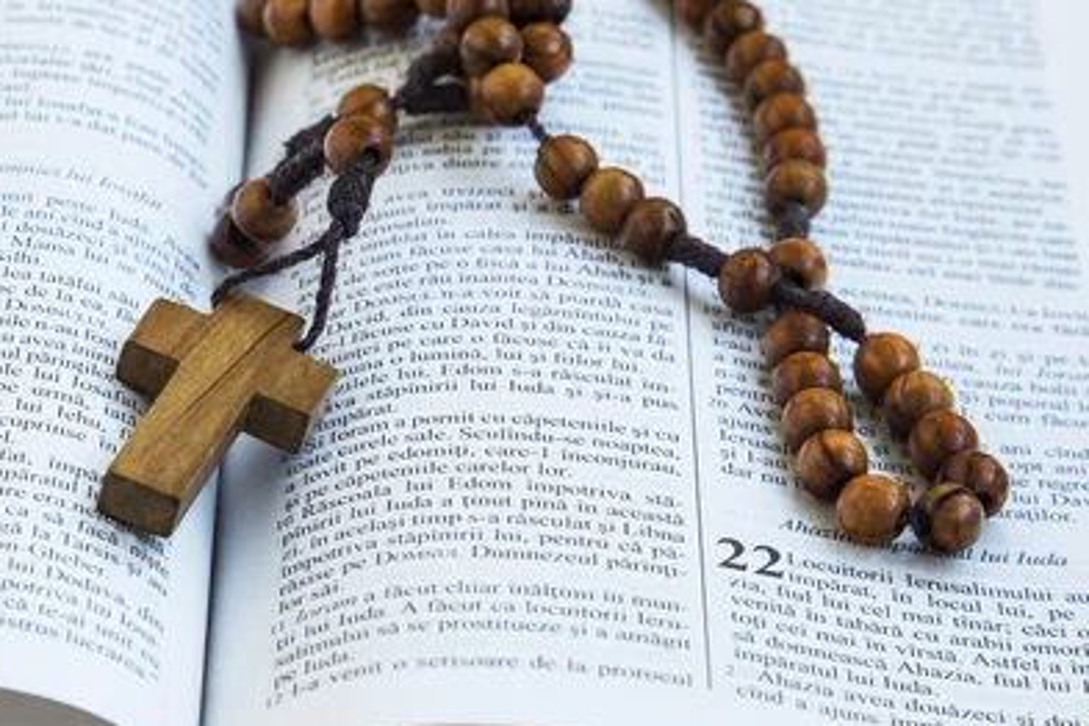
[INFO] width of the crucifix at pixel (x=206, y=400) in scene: 2.7 cm
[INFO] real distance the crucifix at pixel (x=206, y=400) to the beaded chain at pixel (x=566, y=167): 6.7 cm
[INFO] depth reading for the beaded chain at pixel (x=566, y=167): 42.4 cm
